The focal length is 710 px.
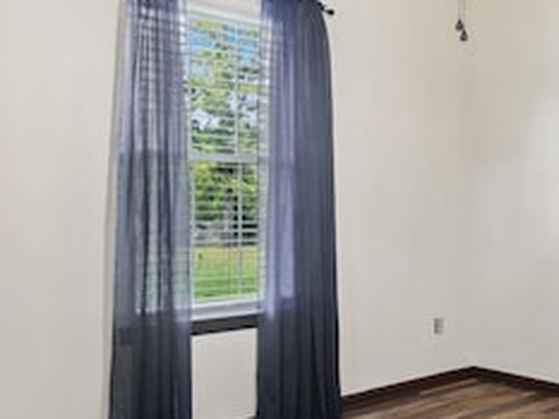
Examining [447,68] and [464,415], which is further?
[447,68]

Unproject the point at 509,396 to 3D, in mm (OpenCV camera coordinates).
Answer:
(1504, 1223, 4403)

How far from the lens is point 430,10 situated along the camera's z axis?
4790 millimetres

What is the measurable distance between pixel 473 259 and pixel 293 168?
172 centimetres

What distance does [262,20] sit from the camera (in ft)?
13.2

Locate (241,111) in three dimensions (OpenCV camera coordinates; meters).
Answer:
(-0.18, -0.54, 4.03)

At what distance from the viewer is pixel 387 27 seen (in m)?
4.58

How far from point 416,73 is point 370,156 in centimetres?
72

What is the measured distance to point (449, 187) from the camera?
4896 mm

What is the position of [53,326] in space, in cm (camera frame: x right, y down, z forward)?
(-97, 53, 350)

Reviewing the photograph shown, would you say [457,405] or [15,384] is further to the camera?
[457,405]

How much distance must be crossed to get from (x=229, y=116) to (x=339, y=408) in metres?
1.77

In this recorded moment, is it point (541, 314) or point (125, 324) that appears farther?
point (541, 314)

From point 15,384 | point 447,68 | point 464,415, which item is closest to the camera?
point 15,384

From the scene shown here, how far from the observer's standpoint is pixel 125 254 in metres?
3.57

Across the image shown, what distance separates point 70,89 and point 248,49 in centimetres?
99

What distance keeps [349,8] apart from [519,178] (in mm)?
1601

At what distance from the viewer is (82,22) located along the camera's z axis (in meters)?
3.58

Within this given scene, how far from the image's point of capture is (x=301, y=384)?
4005 millimetres

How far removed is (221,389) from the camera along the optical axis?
3.95 m

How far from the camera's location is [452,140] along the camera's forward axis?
16.1 feet

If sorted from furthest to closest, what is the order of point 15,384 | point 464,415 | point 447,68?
point 447,68 → point 464,415 → point 15,384

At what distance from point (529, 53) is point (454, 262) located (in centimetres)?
155
